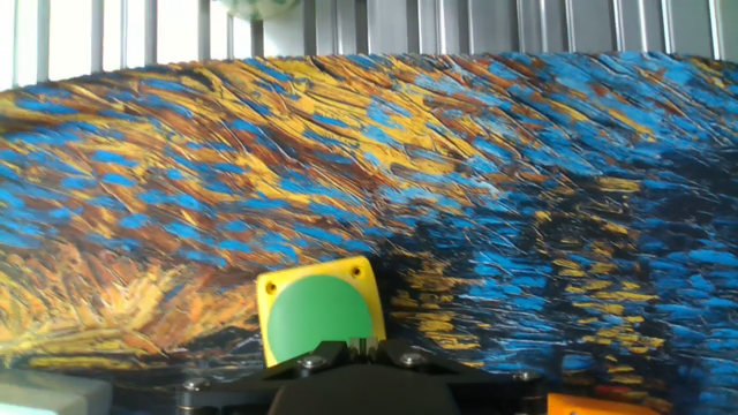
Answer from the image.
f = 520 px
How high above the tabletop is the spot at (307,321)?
8.6 cm
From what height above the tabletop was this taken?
38.8 cm
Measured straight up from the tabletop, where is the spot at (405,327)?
0.0 cm
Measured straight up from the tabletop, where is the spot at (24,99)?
2.5 cm
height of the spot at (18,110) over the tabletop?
2.4 cm
